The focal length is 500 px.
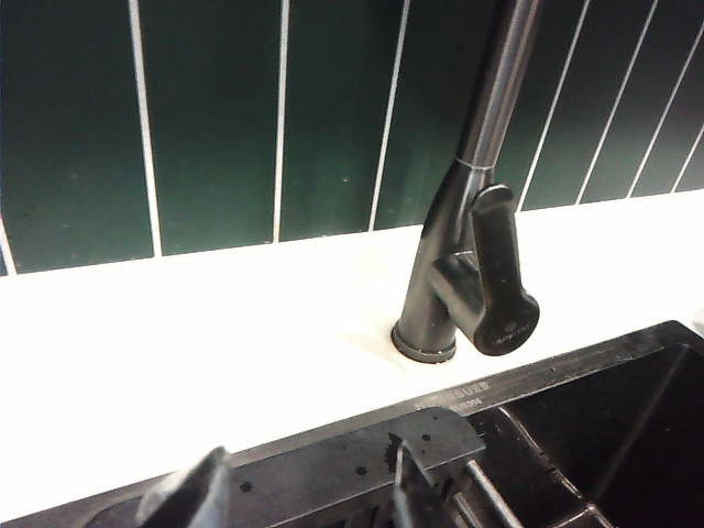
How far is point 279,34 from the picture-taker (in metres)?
0.29

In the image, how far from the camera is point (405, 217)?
404 millimetres

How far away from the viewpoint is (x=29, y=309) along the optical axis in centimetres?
30.2

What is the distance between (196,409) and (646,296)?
407 millimetres

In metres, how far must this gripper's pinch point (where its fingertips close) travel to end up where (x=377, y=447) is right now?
0.20

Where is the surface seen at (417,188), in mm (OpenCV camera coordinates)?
(44, -60, 392)

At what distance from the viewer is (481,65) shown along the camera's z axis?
269 millimetres

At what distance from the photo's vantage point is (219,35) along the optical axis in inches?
10.75

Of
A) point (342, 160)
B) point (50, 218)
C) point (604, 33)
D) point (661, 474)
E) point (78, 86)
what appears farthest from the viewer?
point (661, 474)

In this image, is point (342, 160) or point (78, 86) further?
point (342, 160)

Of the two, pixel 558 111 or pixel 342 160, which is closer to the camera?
pixel 342 160

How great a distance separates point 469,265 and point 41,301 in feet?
0.85

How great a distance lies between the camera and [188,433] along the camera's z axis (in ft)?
0.94

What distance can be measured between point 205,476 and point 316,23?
0.27 metres

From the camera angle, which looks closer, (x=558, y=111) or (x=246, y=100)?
(x=246, y=100)

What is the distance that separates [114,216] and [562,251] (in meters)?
0.40

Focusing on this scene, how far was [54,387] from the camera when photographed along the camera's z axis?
301mm

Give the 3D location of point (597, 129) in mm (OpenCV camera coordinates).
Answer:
(211, -121, 448)

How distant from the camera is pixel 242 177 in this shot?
32.3 centimetres

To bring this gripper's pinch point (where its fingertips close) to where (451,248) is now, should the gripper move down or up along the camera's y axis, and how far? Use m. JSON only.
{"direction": "up", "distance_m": 0.049}

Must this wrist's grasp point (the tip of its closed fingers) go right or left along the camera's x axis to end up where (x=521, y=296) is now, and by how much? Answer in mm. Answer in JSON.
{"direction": "right", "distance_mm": 96}

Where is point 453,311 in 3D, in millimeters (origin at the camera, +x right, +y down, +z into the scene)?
(56, 28, 304)

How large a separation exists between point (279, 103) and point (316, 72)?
0.03 m

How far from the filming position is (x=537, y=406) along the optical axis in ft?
1.15

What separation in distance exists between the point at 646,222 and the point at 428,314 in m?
0.34

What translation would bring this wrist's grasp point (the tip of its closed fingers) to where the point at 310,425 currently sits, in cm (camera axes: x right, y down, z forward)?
(-2.1, 5.8, 20.6)

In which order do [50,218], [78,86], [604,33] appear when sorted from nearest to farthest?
[78,86]
[50,218]
[604,33]
